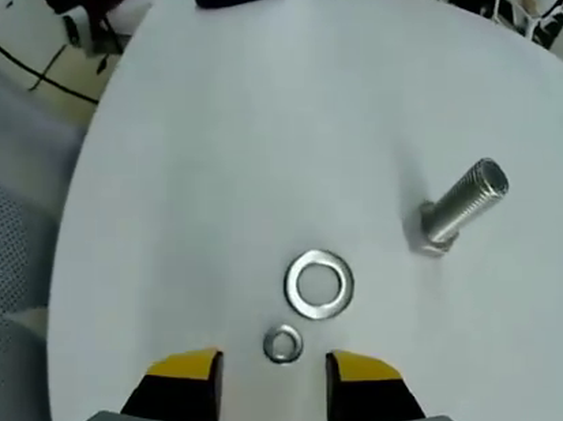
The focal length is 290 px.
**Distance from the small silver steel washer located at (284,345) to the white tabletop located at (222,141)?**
It's about 12.3 cm.

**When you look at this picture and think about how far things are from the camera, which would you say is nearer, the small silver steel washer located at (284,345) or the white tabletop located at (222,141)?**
Looks like the small silver steel washer.

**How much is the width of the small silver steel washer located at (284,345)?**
Roughly 1.9 cm.

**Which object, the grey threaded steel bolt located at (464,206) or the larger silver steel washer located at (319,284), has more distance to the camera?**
It would be the larger silver steel washer.

